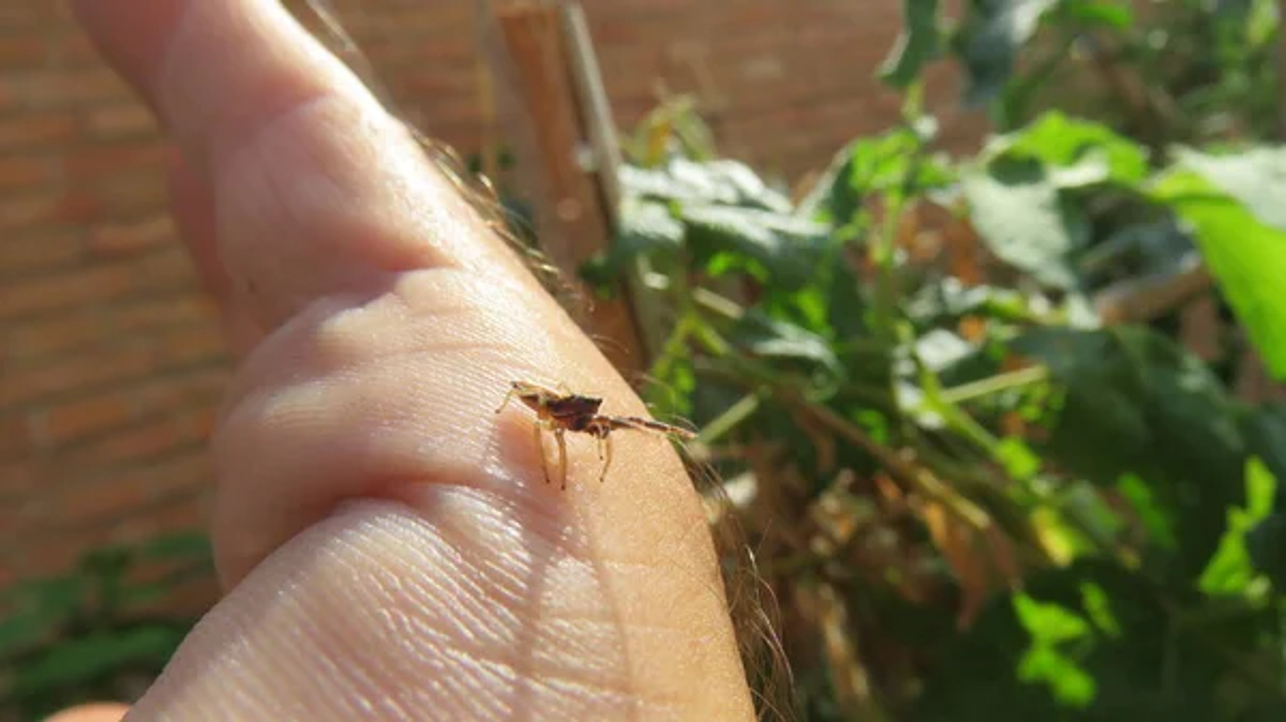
What's the camera depth reading for the stem near (899,465)?
A. 102.2 cm B. 50.8 cm C. 205.4 cm
A.

